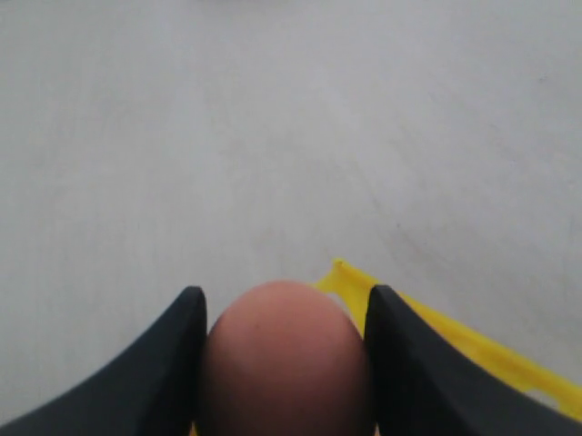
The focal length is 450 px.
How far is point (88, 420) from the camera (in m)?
0.065
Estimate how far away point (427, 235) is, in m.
0.207
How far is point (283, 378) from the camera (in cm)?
8.6
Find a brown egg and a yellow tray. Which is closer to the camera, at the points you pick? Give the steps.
Brown egg: at (285, 370), depth ≈ 8.7 cm
Yellow tray: at (344, 281), depth ≈ 19.5 cm
Depths: 8.7 < 19.5
Closer to the camera: brown egg
